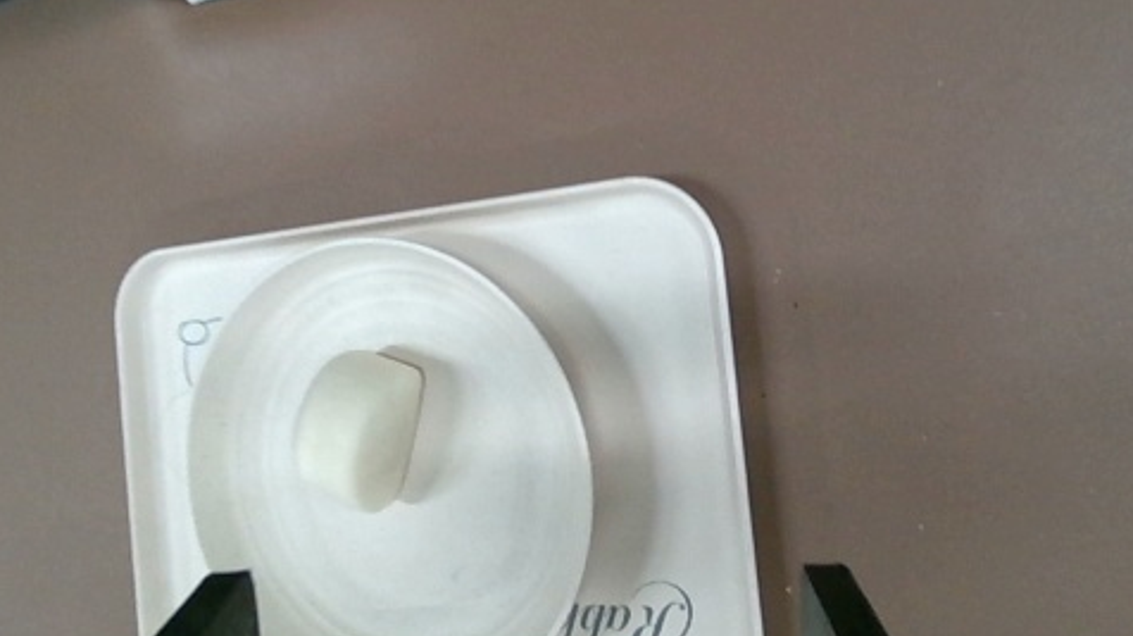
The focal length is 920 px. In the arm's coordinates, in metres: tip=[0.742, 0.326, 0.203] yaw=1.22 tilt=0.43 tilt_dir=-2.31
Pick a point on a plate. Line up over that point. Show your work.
Plate: at (470, 606)
Where the gripper would land: (766, 425)
Offset right in the picture ~ -0.127 m
Offset up in the picture ~ -0.082 m
Picture right, in the arm's axes = (cos(yaw), sin(yaw)) = (cos(1.22), sin(1.22)) = (0.344, 0.939)
Picture up, in the arm's axes = (-sin(yaw), cos(yaw)) = (-0.939, 0.344)
Move = offset right * picture right + offset up * picture up = -0.127 * (0.344, 0.939) + (-0.082) * (-0.939, 0.344) = (0.033, -0.147) m
Goal = tip + move = (0.742, 0.326) + (0.033, -0.147) = (0.775, 0.179) m
Length of the move = sqrt(0.033**2 + (-0.147)**2) = 0.151 m
Lined up before moving (within 0.02 m)? 0.151 >= 0.02, so no
